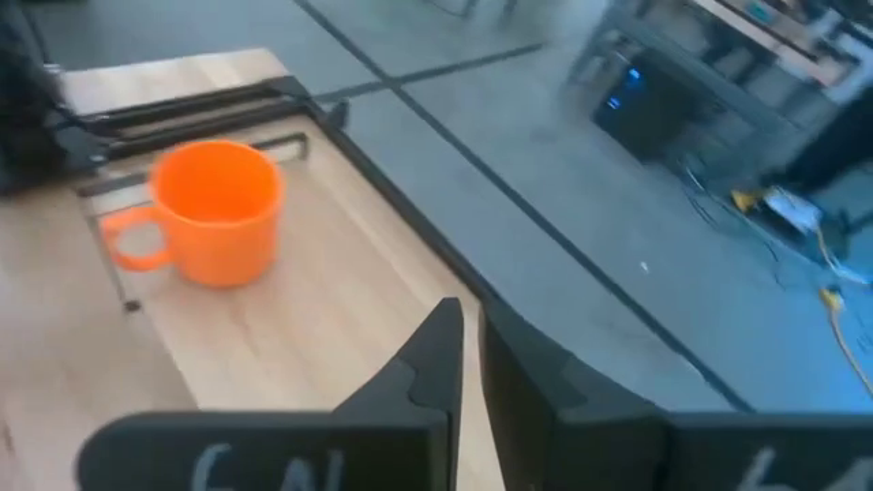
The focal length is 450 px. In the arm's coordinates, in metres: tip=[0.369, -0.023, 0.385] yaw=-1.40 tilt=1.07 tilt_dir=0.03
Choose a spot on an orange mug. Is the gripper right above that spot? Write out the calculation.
Orange mug: at (216, 184)
Spot straight below the gripper: below the picture
Error right in the picture ≈ -0.146 m
Error up in the picture ≈ 0.214 m
Picture right, in the arm's axes = (cos(yaw), sin(yaw)) = (cos(-1.40), sin(-1.40)) = (0.170, -0.985)
Picture up, in the arm's axes = (-sin(yaw), cos(yaw)) = (0.985, 0.170)
Move = error right × picture right + error up × picture up = -0.146 × (0.170, -0.985) + 0.214 × (0.985, 0.170) = (0.186, 0.180) m
Target = tip + move = (0.369, -0.023) + (0.186, 0.180) = (0.555, 0.157) m
Length of the move = √(0.186² + 0.180²) = 0.259 m
Lined up (within 0.02 m)? 0.259 ≥ 0.02, so no
